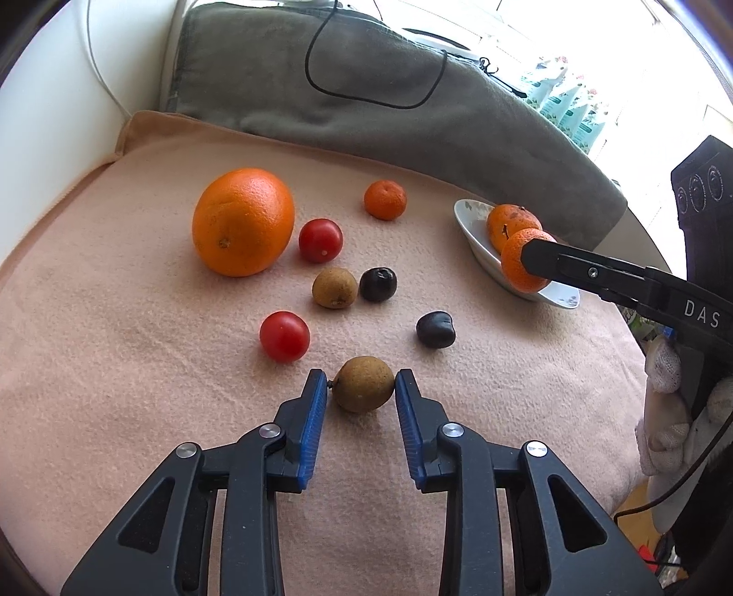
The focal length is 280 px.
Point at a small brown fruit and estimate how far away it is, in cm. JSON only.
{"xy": [362, 384], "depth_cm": 11.6}
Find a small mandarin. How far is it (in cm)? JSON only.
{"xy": [385, 200], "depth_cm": 24.6}
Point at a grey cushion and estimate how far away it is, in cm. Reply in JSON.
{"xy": [412, 115], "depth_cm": 28.2}
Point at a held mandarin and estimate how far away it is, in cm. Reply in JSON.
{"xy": [518, 266], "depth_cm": 12.9}
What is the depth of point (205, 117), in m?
0.263
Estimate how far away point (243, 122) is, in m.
0.284
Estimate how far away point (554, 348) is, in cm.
21.4
